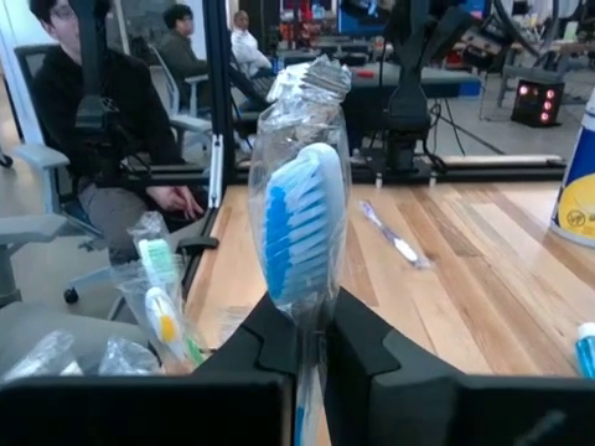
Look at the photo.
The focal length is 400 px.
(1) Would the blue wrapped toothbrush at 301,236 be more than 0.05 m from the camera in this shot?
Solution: Yes
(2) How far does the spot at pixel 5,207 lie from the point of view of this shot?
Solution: 2.83 m
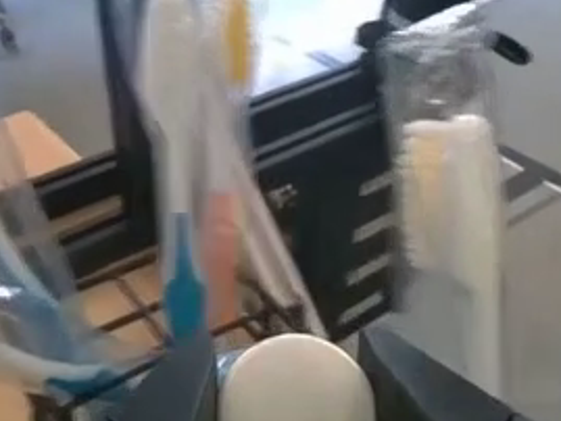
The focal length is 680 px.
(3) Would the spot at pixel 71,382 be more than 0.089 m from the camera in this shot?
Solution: Yes
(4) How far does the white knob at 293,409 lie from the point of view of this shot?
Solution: 0.09 m
